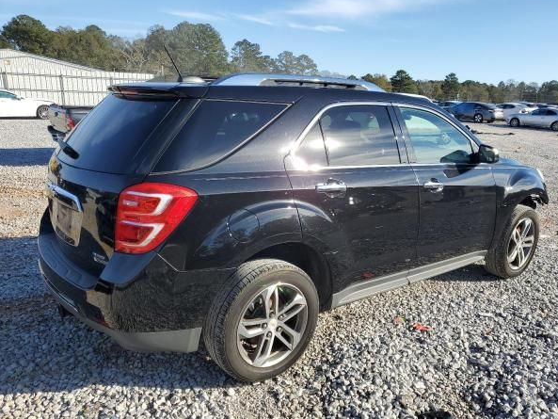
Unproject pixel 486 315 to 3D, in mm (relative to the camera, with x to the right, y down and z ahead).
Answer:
(1826, 934, 3983)

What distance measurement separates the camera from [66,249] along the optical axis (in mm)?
2927

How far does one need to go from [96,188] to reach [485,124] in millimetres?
35668

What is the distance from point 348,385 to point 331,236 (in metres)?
0.96

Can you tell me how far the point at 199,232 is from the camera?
8.34 ft

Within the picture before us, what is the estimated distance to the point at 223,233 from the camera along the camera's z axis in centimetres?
261

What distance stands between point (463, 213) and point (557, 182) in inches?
351

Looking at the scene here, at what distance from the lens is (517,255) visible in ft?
15.7

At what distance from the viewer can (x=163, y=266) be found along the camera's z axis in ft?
8.13

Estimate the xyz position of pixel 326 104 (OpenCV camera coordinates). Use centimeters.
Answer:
(33, -74, 320)

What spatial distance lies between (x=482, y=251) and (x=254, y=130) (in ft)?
9.08

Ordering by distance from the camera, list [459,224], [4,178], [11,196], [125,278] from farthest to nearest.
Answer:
[4,178]
[11,196]
[459,224]
[125,278]

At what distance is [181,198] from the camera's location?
8.17 feet

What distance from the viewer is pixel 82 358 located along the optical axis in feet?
10.2

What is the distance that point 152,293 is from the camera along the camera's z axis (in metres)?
2.50

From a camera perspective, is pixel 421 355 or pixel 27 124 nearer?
pixel 421 355

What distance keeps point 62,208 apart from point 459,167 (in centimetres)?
319

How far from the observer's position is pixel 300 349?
10.1 feet

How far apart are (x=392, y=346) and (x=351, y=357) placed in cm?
37

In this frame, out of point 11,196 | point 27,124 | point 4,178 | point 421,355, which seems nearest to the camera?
point 421,355

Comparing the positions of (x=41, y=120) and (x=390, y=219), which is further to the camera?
(x=41, y=120)

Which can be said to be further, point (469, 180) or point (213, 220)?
point (469, 180)

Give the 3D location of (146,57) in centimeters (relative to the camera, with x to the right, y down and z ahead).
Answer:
(-1615, -1844, 5619)
